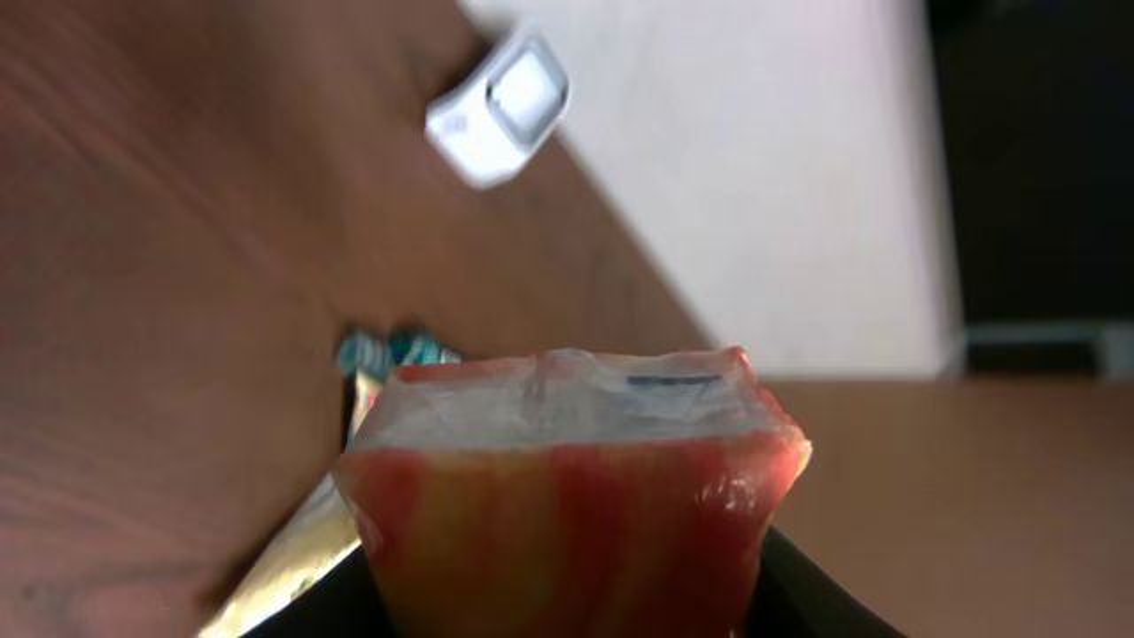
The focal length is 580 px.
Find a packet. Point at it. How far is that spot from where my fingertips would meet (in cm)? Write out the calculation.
Where the fingertips would meet: pixel (565, 523), depth ≈ 9.5 cm
Packet: pixel (571, 488), depth ≈ 6.2 cm
Forward = object depth - fingertip depth = 6.2 - 9.5 = -3.3 cm
Right of the fingertips ≈ 0.1 cm
Down from the fingertips ≈ -1.5 cm
Distance = √(forward² + right² + down²) = √((-3.3)² + 0.1² + (-1.5)²) = 3.6 cm
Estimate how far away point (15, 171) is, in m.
0.303
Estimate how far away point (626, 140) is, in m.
0.672
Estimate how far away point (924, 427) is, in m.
0.899
